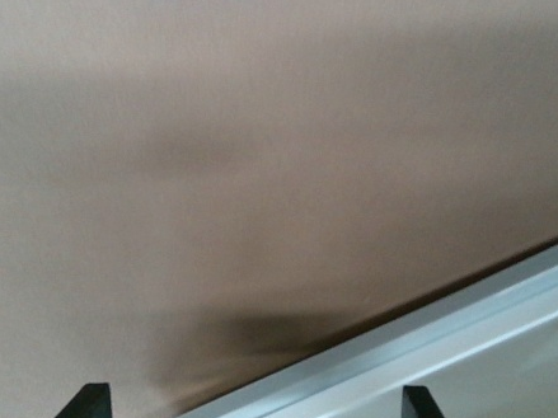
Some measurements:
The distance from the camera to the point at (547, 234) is 18.5 cm.
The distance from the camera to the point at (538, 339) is 16.8 cm.
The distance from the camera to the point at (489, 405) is 16.3 cm.
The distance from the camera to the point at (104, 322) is 18.9 cm.
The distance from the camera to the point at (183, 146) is 16.4 cm.
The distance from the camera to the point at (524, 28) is 15.6 cm.
